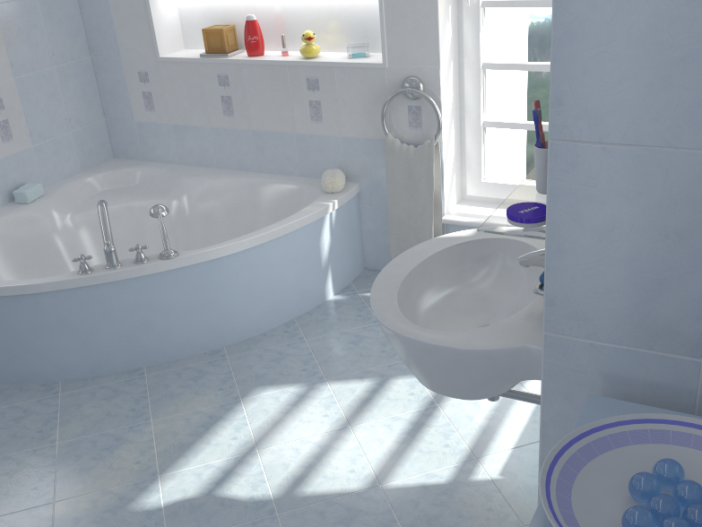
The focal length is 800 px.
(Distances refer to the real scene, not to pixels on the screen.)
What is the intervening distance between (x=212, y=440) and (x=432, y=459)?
0.78 m

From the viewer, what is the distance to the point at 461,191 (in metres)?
3.76

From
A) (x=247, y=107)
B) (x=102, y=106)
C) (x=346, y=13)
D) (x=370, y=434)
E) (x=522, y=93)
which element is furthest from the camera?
(x=102, y=106)

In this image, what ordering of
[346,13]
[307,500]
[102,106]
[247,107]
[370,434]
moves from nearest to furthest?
[307,500], [370,434], [346,13], [247,107], [102,106]

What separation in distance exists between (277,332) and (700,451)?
249cm

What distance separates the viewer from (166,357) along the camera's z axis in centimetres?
329

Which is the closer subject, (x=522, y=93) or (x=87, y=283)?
(x=87, y=283)

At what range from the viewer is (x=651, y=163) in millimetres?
1133

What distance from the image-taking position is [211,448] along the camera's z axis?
275 cm

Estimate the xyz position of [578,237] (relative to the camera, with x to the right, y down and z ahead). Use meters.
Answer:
(0.36, -0.04, 1.23)

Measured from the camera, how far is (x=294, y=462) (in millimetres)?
2638

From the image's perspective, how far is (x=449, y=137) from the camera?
3543 millimetres

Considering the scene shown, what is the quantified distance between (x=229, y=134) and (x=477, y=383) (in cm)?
266

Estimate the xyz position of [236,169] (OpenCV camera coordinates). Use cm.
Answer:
(-59, -48, 410)

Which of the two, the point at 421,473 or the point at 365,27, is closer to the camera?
the point at 421,473

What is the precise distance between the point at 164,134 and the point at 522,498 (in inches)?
109

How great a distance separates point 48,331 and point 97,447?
0.58 metres

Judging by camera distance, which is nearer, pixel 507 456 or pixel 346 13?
pixel 507 456

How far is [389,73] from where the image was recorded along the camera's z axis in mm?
3468

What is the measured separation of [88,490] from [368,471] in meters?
0.92

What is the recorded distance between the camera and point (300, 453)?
8.79 ft

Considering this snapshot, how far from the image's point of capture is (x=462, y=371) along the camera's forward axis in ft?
5.44

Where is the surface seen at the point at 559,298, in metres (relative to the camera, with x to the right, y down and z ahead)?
(0.34, 0.06, 1.29)
